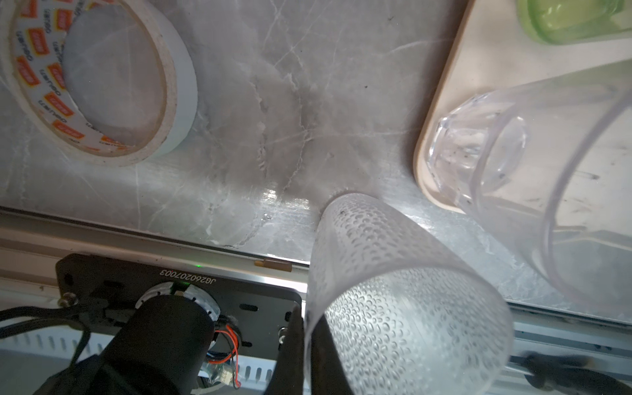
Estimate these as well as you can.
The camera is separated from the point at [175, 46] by 124 mm.
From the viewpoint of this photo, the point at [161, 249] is 182 mm away.
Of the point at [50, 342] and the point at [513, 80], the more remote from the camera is the point at [50, 342].
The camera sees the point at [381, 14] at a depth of 130 mm.
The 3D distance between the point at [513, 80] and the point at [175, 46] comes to 204 mm.
